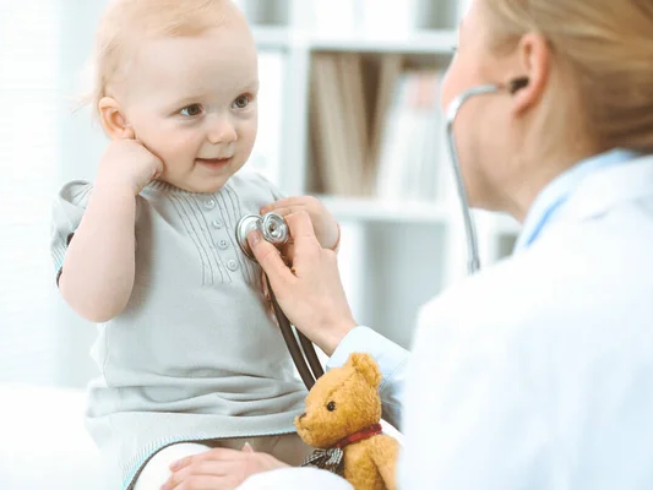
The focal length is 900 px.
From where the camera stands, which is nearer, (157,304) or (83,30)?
(157,304)

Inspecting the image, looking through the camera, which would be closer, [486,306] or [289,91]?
[486,306]

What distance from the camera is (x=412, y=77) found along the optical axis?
2.92 metres

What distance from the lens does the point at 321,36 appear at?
286 cm

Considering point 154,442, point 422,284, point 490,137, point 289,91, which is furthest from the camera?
point 422,284

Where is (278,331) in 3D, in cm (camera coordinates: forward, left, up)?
(128, 7, -12)

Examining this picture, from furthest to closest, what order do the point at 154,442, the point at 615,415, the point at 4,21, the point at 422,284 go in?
the point at 422,284, the point at 4,21, the point at 154,442, the point at 615,415

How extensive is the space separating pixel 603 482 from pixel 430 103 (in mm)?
2229

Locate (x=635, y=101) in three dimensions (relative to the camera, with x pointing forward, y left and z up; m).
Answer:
(0.85, -0.29, 0.14)

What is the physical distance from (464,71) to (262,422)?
54cm

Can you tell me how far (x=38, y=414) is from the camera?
1.65 meters

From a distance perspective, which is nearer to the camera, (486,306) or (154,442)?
(486,306)

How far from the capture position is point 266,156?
2.89 m

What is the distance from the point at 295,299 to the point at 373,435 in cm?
22

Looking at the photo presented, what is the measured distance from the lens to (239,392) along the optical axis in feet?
4.02

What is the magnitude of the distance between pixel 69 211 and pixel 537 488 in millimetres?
709

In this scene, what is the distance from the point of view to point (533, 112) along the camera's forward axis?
0.91m

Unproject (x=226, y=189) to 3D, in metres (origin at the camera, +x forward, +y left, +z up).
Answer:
(1.29, 0.14, 0.08)

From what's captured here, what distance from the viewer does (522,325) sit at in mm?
755

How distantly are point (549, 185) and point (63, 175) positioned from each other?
2.05 m

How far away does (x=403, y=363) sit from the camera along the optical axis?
126 cm

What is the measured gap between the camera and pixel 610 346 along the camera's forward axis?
75cm

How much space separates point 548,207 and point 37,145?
2.01m
